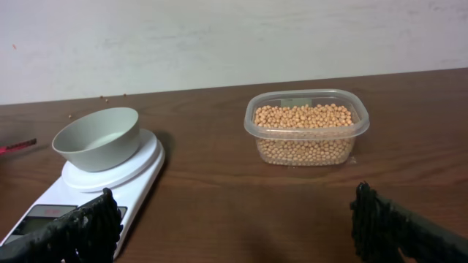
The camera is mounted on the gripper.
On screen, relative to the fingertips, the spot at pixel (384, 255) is lower.
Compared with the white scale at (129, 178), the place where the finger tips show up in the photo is lower.
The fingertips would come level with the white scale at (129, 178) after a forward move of 0.193 m.
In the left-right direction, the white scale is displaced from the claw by 0.141 m to the left.
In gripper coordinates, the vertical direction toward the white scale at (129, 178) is down.
